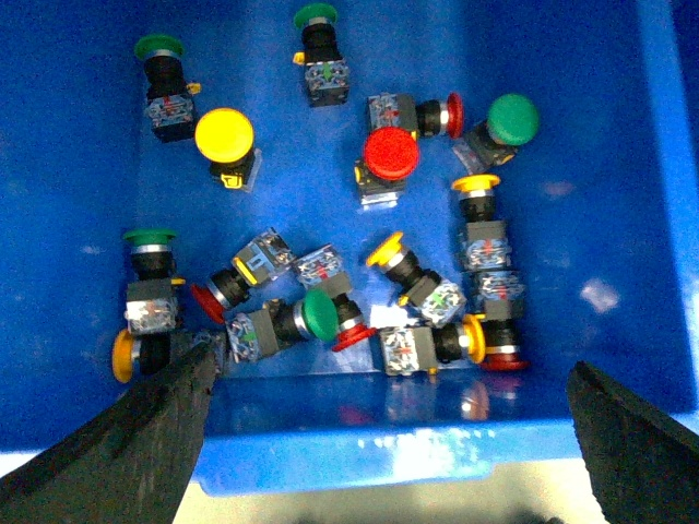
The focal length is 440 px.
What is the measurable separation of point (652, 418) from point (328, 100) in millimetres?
345

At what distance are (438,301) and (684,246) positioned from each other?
16.3 cm

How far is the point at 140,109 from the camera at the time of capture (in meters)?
0.36

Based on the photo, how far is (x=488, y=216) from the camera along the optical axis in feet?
1.14

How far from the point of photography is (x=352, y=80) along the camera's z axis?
0.39 meters

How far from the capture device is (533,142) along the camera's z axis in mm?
317

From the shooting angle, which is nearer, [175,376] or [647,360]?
[175,376]

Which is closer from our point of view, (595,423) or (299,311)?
(595,423)

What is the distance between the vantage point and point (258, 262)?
0.32 meters

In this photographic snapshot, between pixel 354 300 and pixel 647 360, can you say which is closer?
pixel 647 360

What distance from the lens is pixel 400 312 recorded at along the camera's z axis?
0.35 m

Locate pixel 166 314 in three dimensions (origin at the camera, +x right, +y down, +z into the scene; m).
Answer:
(-0.130, 0.033, 0.311)

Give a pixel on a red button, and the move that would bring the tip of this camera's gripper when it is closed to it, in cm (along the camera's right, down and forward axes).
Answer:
(392, 153), offset (2.1, -10.0, 19.5)

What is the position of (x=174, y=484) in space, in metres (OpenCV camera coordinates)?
(-0.033, 0.041, 0.082)

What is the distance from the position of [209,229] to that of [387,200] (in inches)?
5.81

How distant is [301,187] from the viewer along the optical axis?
36.5 cm

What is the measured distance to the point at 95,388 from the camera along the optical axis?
280mm

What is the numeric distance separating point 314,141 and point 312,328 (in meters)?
0.17

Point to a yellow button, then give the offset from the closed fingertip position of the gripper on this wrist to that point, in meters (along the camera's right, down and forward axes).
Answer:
[224, 133], offset (-0.092, -0.112, 0.190)
